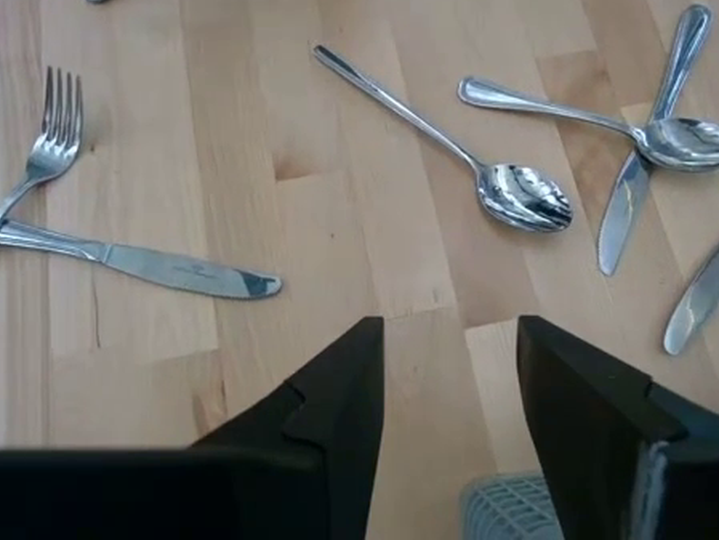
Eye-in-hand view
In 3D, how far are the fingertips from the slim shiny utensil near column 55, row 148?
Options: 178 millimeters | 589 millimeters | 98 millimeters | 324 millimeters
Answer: 324 millimeters
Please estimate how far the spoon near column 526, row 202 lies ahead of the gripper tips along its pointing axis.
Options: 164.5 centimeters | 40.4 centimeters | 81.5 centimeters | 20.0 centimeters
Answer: 20.0 centimeters
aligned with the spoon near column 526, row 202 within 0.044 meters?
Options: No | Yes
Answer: No
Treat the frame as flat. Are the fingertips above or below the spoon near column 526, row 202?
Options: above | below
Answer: below
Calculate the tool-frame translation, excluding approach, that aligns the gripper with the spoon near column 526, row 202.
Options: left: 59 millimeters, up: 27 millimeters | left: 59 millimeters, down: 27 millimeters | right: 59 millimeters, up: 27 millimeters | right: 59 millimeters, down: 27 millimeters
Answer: right: 59 millimeters, down: 27 millimeters
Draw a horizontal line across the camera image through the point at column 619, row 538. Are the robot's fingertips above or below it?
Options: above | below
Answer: above
